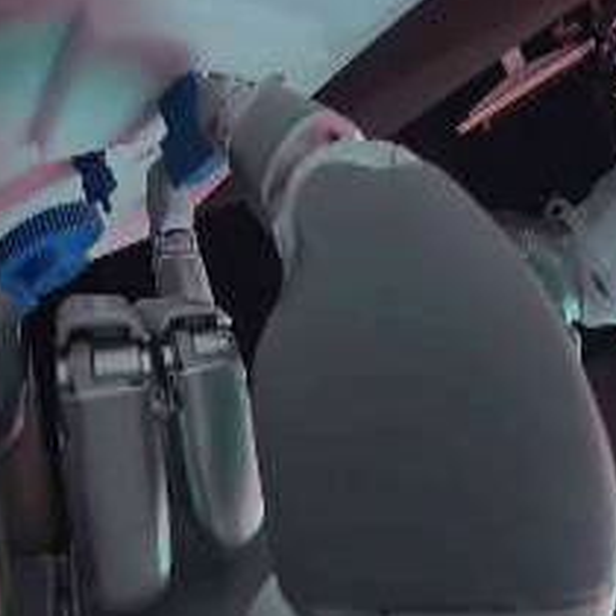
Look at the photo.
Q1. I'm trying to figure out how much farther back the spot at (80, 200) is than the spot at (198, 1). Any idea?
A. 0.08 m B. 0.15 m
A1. A

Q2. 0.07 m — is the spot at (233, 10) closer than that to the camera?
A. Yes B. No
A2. B

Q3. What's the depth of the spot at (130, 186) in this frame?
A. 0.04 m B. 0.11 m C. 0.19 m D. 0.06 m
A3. C

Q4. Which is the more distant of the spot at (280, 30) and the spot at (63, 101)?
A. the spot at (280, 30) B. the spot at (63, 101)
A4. A

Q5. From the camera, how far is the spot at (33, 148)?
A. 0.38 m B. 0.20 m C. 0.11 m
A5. C

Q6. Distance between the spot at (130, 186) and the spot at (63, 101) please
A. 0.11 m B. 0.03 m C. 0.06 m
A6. A

